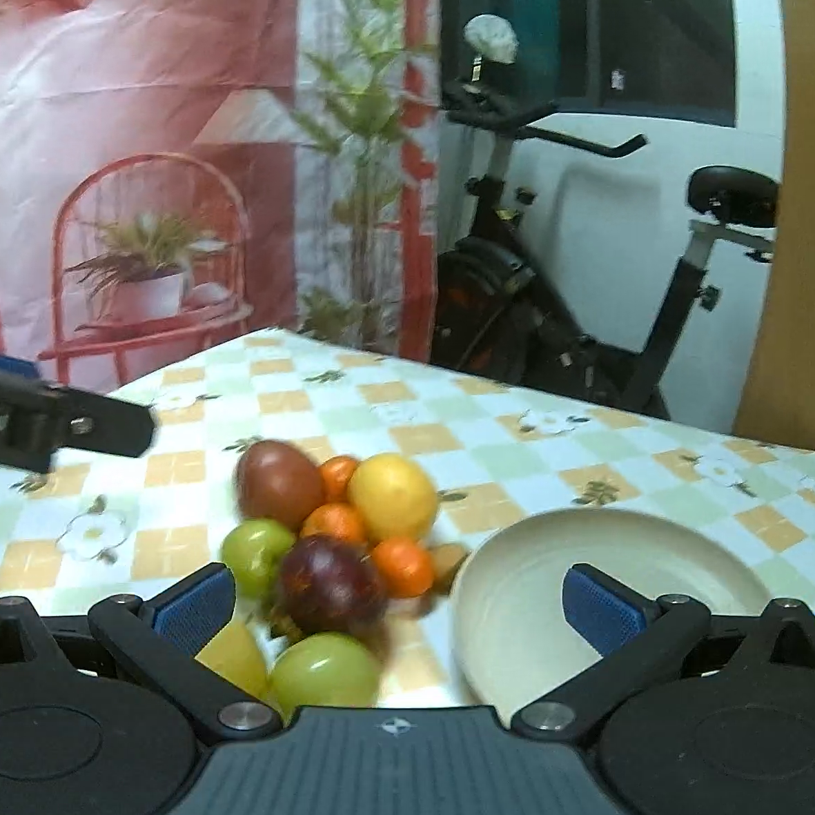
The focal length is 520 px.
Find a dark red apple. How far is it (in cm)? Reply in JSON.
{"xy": [330, 583], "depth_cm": 22.4}
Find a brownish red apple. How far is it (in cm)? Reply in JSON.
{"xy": [279, 482], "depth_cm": 30.6}
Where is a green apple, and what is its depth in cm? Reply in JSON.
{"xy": [254, 556], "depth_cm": 26.2}
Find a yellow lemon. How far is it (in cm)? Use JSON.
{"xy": [392, 497], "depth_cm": 30.1}
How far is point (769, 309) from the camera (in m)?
0.506
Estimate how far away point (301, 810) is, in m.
0.041
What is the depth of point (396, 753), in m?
0.050
